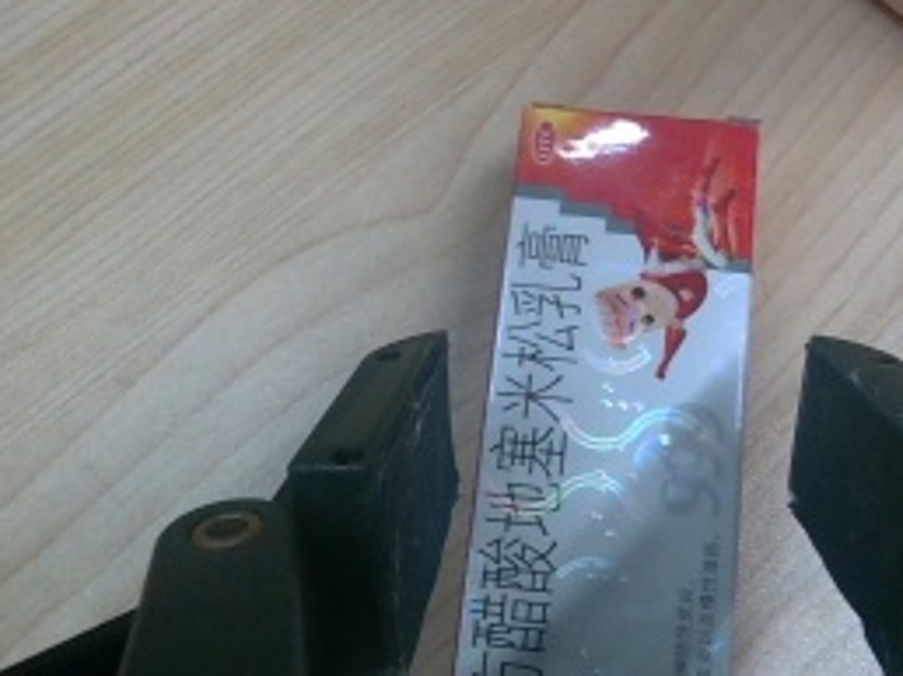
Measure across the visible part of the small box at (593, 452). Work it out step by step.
Real size ≈ 3.9 cm
Edges: (479, 447), (741, 460)
Size in the image = sqrt((741 - 479)^2 + (460 - 447)^2) = 262 px
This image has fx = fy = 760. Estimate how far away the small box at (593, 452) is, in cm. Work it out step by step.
Depth = focal length * real size / size in the image = 760 * 3.9 / 262 = 11.3 cm
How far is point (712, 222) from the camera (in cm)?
12.0
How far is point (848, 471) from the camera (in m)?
0.088
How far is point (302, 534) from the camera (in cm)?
7.4
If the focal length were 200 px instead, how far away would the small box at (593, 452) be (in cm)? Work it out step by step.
Depth = focal length * real size / size in the image = 200 * 3.9 / 262 = 3.0 cm
